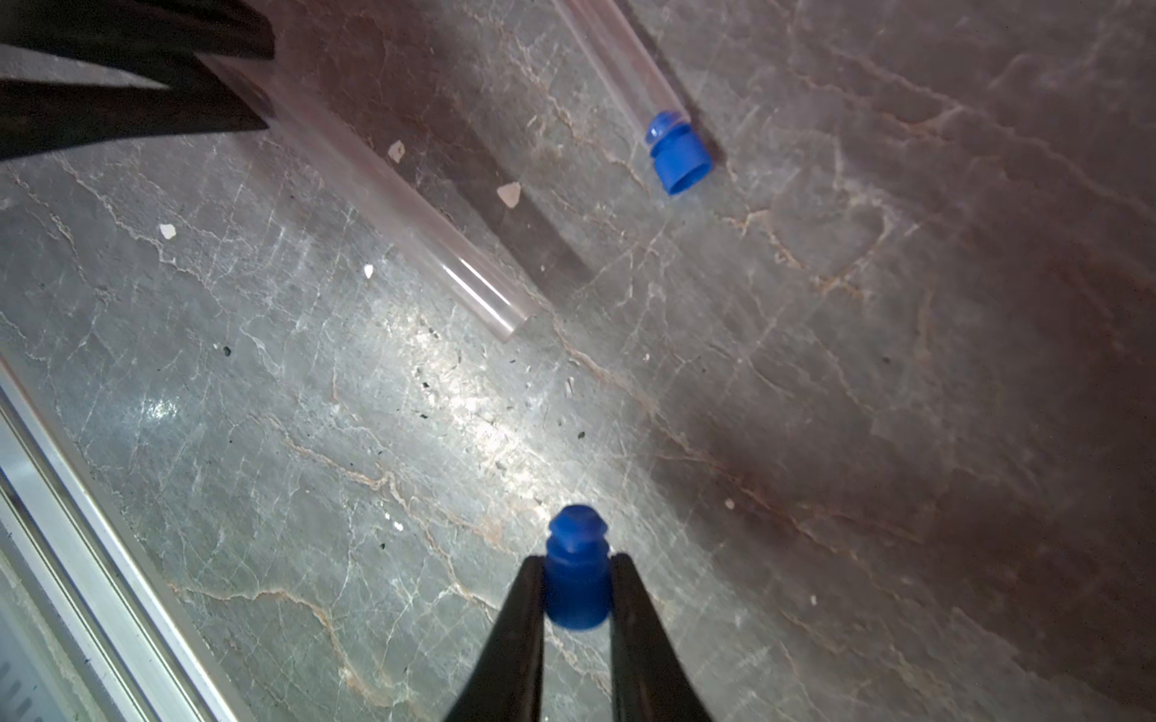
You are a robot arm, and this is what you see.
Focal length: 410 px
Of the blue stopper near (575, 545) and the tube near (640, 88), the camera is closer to the blue stopper.
